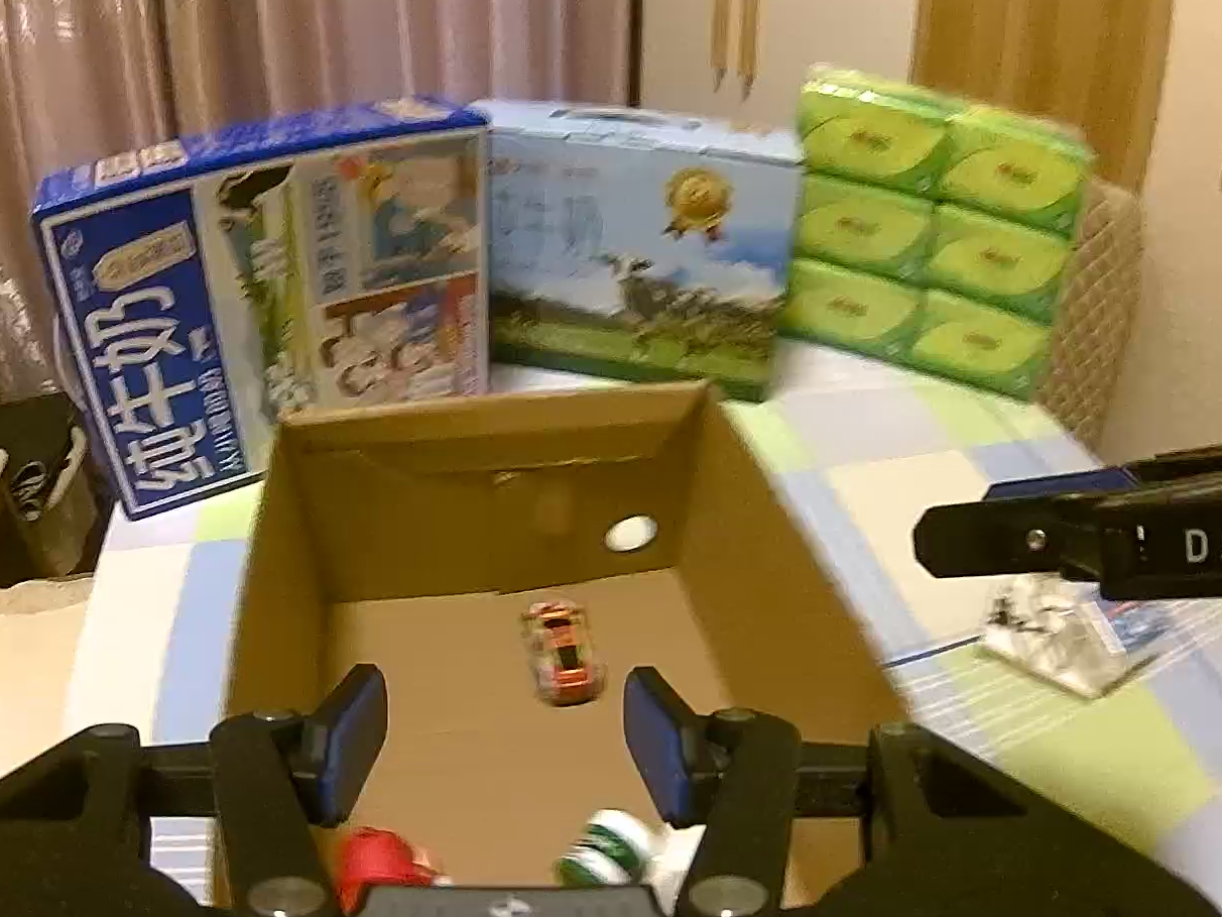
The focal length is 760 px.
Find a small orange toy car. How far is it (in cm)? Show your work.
Pixel: (564, 651)
Opposite edges: (531, 660), (591, 645)
Apparent size = √((591 - 531)² + (660 - 645)²) = 62 px
Actual size ≈ 3.2 cm
Depth = focal length · actual size / apparent size = 760 · 3.2 / 62 = 39.2 cm
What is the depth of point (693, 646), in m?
0.393
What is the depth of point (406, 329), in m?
0.489
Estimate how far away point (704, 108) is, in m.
1.071
